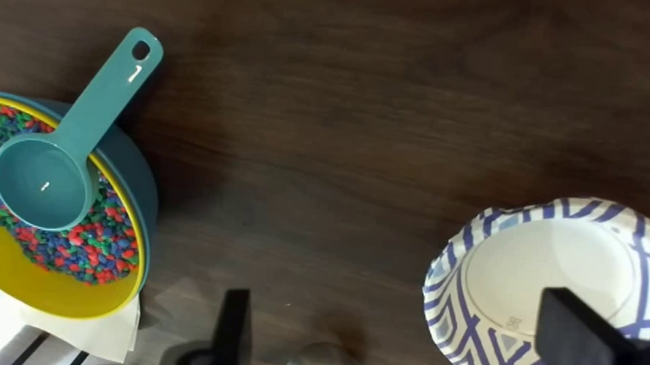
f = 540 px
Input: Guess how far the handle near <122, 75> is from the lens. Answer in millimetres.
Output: 298 mm.
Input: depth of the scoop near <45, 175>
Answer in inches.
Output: 13.1 in.
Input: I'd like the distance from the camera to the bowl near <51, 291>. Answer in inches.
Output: 16.5 in.
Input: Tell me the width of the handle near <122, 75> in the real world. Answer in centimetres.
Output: 2.3 cm.
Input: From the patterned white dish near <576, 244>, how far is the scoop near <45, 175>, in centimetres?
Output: 33.0 cm.
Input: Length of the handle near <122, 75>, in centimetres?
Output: 8.4 cm.
